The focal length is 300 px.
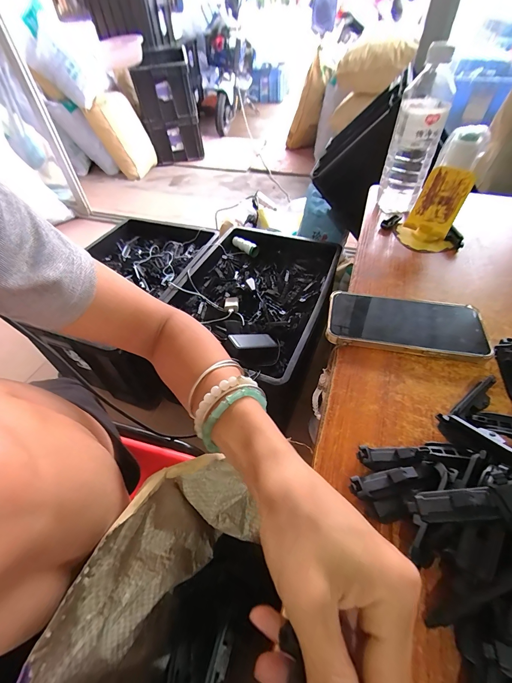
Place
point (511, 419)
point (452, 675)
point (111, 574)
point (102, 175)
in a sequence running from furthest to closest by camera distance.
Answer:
point (102, 175), point (511, 419), point (111, 574), point (452, 675)

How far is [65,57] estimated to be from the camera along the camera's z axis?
1.881 metres

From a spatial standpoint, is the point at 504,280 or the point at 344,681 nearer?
the point at 344,681

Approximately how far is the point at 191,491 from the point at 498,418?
299mm

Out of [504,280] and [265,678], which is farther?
[504,280]

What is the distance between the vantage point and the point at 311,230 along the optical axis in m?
1.089

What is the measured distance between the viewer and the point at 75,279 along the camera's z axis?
0.716 feet

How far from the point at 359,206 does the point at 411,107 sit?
1.142ft

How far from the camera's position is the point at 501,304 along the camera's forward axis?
379 mm

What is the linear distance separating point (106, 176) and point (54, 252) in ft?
8.376

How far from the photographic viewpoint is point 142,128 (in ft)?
7.501

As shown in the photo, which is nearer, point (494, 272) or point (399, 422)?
point (399, 422)

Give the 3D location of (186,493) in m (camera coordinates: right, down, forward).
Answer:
(-0.075, 0.162, 0.318)

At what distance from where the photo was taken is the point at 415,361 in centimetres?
32.1

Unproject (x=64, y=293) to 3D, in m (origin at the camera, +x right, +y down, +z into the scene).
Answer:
(-0.137, -0.034, 0.212)

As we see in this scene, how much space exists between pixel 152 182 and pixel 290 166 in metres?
1.079

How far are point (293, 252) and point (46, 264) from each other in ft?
3.043

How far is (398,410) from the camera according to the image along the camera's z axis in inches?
11.14

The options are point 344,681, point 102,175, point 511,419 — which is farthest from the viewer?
point 102,175

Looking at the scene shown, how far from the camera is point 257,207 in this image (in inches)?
52.52

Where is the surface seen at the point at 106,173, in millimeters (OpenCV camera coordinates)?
(-1173, -1325, 2340)

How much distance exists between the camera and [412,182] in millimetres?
489

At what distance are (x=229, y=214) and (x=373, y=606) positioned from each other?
1358 millimetres
